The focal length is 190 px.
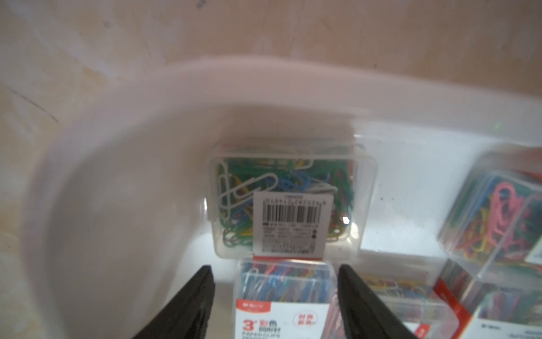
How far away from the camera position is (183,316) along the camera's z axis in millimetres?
67

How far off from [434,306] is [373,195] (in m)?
0.070

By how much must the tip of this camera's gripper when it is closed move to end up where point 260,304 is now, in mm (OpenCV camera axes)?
(-7, 15, 2)

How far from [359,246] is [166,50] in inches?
5.57

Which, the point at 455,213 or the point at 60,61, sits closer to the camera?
the point at 60,61

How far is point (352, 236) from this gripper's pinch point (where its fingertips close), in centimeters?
5.2

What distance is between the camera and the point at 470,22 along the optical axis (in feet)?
0.263

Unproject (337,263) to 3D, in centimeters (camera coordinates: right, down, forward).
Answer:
(4.1, 5.7, 12.1)

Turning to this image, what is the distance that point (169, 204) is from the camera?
0.111 meters

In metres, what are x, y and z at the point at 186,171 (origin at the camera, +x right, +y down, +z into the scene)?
(-0.048, 0.002, 0.104)

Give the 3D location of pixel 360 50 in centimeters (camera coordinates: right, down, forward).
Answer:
(3.8, -4.8, 8.4)

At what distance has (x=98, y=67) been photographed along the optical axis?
0.087 metres

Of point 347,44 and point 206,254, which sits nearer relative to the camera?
point 347,44

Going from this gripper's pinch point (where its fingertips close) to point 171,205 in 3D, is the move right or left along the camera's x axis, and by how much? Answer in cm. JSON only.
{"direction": "left", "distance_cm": 6.0}

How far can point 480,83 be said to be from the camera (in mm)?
87

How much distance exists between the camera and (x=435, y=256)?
119mm

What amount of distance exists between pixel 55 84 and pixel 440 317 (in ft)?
0.745

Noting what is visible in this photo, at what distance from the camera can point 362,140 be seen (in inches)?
3.78

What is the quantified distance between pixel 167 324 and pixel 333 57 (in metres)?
0.114

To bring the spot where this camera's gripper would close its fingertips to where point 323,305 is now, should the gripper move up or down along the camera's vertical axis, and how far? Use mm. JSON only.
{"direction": "down", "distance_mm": 18}

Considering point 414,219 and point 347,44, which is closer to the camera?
point 347,44

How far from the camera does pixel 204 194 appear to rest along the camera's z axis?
0.109 metres

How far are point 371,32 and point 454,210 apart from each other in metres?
0.102

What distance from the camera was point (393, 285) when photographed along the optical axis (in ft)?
0.392

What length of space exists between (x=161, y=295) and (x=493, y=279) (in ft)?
0.656
